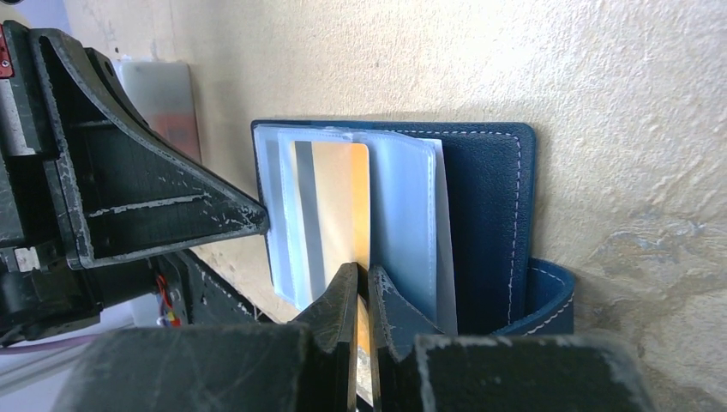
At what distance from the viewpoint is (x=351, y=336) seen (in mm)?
75

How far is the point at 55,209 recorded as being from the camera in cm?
15.6

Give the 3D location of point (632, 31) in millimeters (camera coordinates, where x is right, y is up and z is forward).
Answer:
(59, 40, 82)

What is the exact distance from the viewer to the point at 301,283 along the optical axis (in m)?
0.188

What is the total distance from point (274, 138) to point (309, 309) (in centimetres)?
10.7

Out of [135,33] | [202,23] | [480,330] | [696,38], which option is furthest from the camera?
[135,33]

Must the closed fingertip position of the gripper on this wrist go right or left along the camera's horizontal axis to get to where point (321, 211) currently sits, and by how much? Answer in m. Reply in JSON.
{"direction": "left", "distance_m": 0.019}

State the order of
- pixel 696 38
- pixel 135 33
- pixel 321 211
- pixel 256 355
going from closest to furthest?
pixel 256 355
pixel 696 38
pixel 321 211
pixel 135 33

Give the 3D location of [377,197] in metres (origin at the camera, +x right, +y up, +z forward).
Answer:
(0.003, 0.005, 0.133)

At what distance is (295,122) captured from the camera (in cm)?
18.1

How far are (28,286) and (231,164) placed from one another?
25.1 cm

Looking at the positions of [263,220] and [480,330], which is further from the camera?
[263,220]

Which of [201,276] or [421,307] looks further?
[201,276]

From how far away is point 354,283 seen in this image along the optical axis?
117 millimetres

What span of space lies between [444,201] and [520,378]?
0.087 meters

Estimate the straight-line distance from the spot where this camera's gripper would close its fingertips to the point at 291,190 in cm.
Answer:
5.9

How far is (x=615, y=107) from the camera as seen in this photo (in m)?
0.088

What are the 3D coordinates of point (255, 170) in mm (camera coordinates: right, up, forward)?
(-70, 25, 225)

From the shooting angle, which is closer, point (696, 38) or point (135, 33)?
point (696, 38)

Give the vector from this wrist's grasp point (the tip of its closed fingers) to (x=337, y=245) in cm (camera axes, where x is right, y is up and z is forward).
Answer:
(-1.2, 1.2, 1.2)

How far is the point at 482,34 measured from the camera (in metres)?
0.107

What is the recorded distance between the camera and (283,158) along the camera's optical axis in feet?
0.578

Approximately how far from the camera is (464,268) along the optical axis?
0.407 ft

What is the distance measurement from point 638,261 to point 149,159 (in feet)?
0.632

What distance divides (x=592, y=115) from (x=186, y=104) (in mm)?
258

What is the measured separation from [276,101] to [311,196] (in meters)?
0.059

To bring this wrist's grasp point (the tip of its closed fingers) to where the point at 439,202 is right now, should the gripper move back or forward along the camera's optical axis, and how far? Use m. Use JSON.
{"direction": "back", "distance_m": 0.033}
